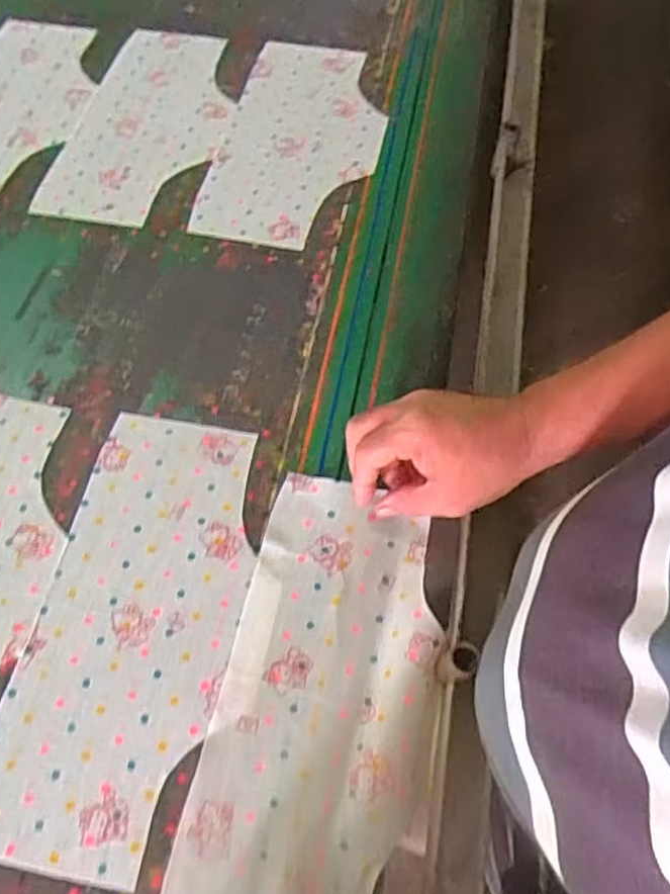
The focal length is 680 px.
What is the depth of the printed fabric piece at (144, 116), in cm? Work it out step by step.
Opposite edges: (205, 36), (95, 222)
True size ≈ 24.1 cm
Size in the image = √((205 - 95)² + (222 - 36)²) = 216 px
Depth = focal length · true size / size in the image = 680 · 24.1 / 216 = 75.9 cm
